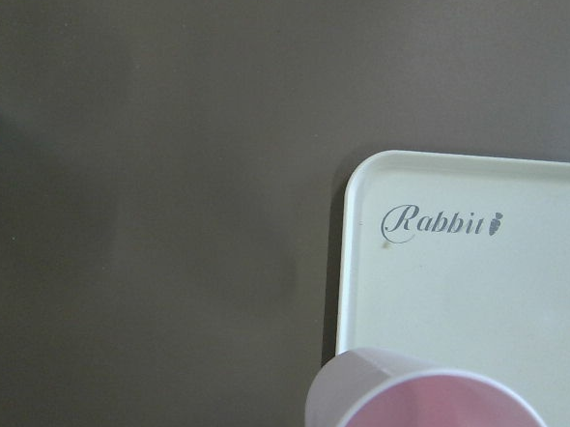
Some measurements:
From where this photo was taken, how far away is point [67, 191], in cm?
Answer:
30.1
Compute the depth of point [402, 266] in camera coordinates. Use cm.
Answer:
31.5
Estimate the distance between the camera and point [88, 421]. Use cm.
Answer:
29.2
Is point [143, 145] nearer than 20cm to the camera or not? Write 1 for yes and 0 for no.
Answer:
0
Guess how far point [388, 192] is from the lens. Use cm.
Answer:
31.7
